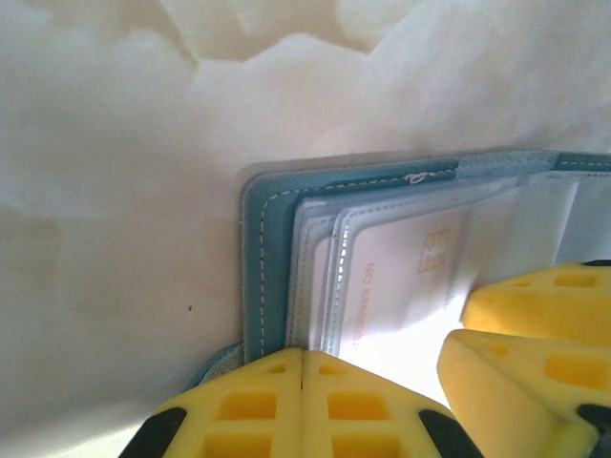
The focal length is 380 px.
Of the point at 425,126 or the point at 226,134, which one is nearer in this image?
the point at 226,134

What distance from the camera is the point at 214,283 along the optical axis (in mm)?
79

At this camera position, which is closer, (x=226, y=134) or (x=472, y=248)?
(x=226, y=134)

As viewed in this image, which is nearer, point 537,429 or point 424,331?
point 537,429

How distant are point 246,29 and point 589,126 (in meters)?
0.128

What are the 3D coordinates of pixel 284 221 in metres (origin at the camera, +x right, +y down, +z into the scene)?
(-0.003, -0.002, 0.075)

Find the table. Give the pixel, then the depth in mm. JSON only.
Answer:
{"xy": [115, 191], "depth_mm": 61}

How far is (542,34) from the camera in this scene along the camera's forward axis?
0.097 metres

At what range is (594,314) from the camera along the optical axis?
0.319 feet

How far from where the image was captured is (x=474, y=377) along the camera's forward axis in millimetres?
83

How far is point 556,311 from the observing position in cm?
10.2

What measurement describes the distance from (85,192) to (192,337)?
0.127 ft

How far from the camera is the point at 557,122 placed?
0.117 m

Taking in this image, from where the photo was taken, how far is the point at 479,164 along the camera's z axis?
0.100 m

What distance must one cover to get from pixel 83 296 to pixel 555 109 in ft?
0.444

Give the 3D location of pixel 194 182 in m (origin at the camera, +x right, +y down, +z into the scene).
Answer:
(-0.019, -0.009, 0.067)

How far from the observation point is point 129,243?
2.61 inches
